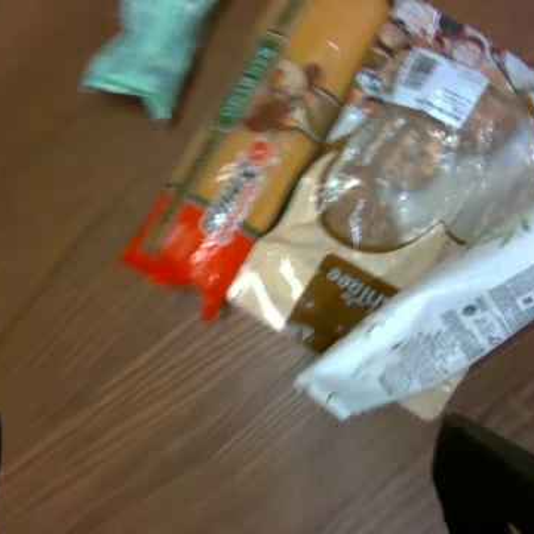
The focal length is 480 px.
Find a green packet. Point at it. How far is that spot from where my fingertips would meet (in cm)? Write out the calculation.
Where the fingertips would meet: at (214, 441), depth ≈ 9.5 cm
Green packet: at (141, 64), depth ≈ 37.1 cm
Ahead = object depth − fingertip depth = 37.1 − 9.5 = 27.6 cm
Right of the fingertips ≈ -5.7 cm
Down from the fingertips ≈ -19.0 cm
Straight-line distance = √(ahead² + right² + down²) = √(27.6² + (-5.7)² + (-19.0)²) = 34.0 cm
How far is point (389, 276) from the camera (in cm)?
30.2
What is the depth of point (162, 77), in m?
0.368
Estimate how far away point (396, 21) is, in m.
0.316
